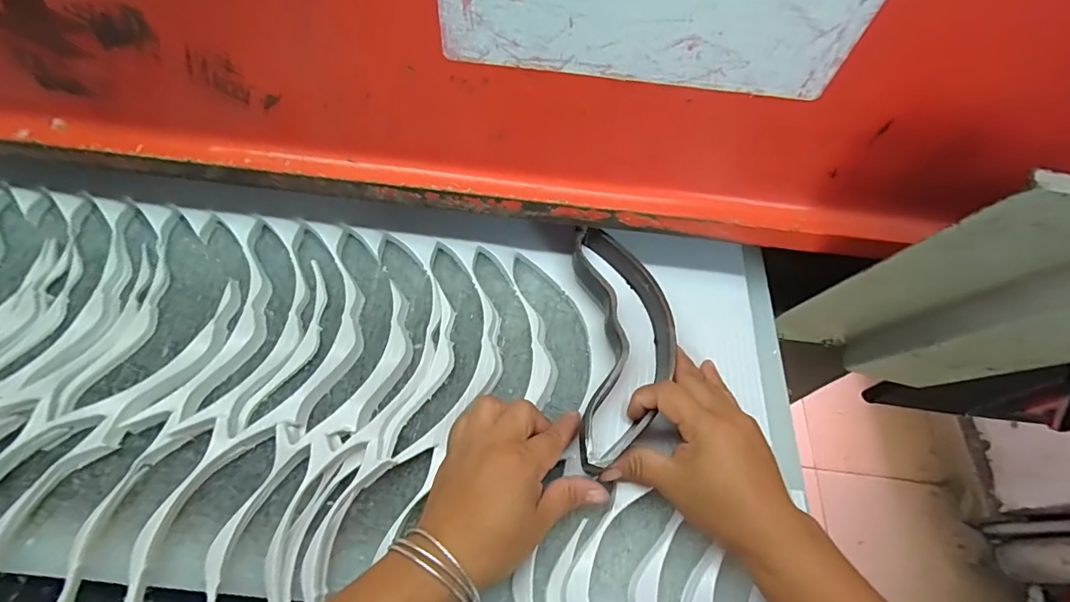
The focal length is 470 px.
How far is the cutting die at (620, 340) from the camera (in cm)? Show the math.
Edge pixels: (590, 227), (600, 474)
Physical size ≈ 20.0 cm
Size in pixels = √((600 - 590)² + (474 - 227)²) = 247 px
Distance = focal length × physical size / size in pixels = 470 × 20.0 / 247 = 38.1 cm
